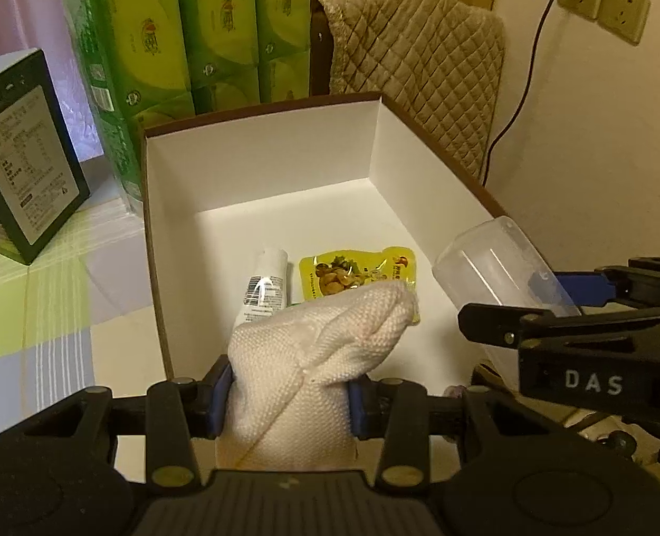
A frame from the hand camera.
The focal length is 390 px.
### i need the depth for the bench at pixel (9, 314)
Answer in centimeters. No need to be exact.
~30 cm.

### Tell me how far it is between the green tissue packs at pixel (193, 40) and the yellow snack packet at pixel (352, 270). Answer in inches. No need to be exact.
~10 in.

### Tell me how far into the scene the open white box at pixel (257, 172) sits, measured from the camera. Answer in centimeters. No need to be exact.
~40 cm.

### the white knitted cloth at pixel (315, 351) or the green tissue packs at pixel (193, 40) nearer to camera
The white knitted cloth.

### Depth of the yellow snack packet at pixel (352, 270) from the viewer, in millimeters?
~355 mm.

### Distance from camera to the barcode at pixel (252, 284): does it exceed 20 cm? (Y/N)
Y.

